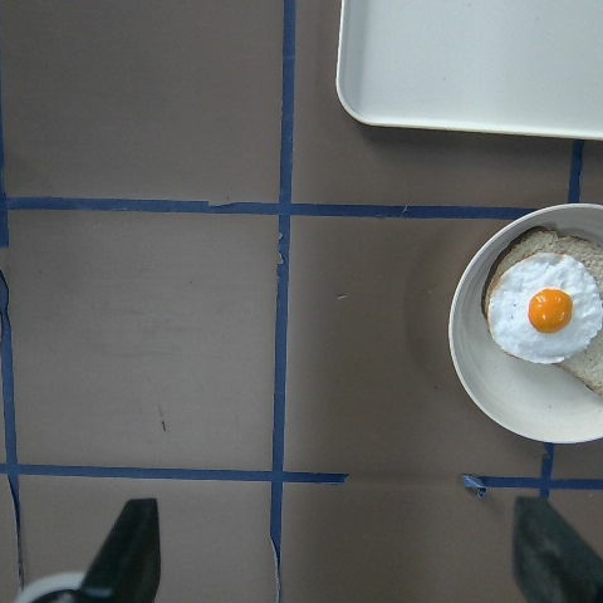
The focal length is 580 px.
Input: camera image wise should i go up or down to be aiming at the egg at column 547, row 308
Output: Up
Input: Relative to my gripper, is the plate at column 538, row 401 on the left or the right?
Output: Right
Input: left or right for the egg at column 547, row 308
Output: Right
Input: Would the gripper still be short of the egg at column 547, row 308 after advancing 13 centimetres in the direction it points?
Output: Yes
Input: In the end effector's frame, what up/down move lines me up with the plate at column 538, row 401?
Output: Down by 6.7 centimetres
